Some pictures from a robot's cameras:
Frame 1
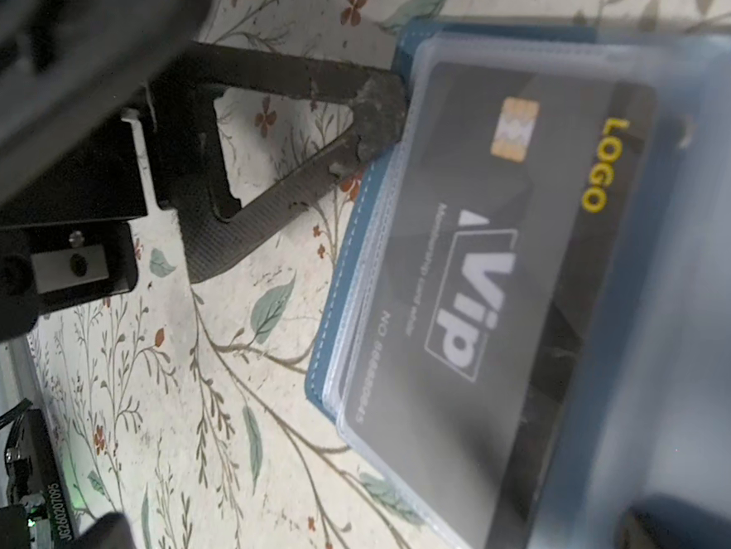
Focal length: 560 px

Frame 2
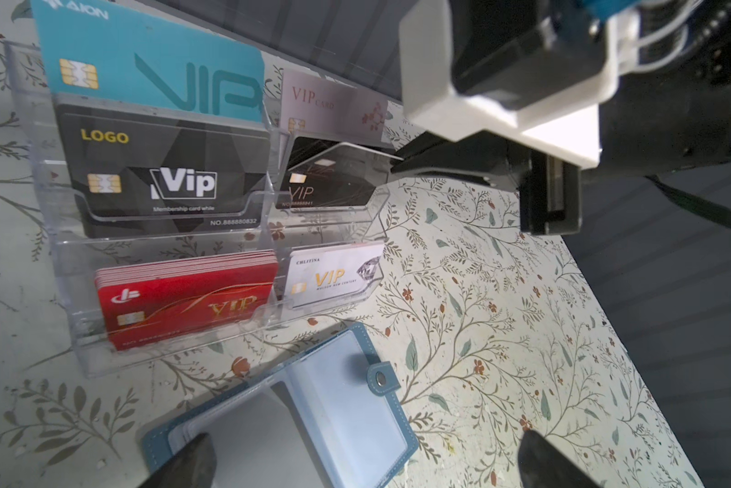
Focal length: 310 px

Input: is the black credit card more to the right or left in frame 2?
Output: left
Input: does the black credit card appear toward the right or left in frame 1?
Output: right
